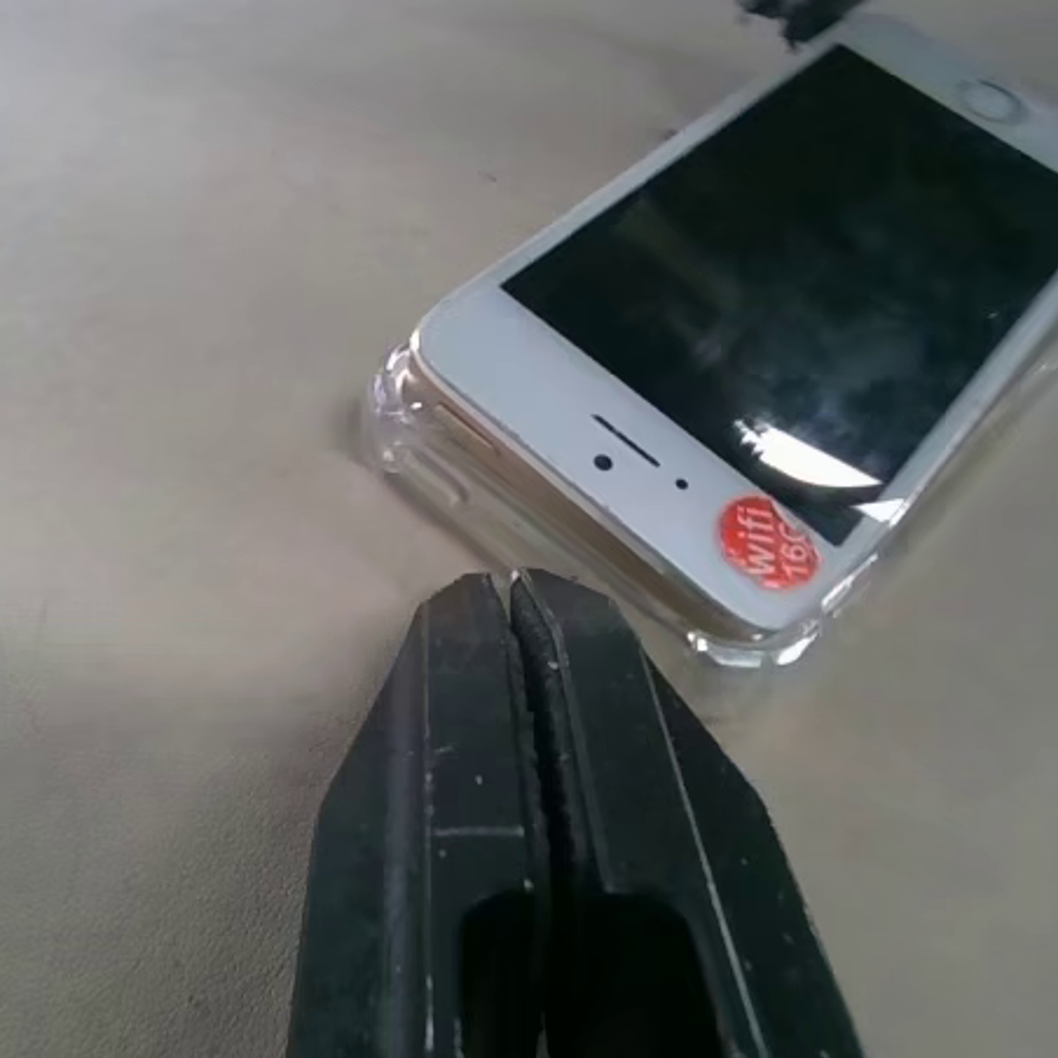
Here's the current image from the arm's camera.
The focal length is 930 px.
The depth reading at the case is 4.3 inches.
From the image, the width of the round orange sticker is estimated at 0.5 inches.
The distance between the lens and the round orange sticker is 4.1 inches.
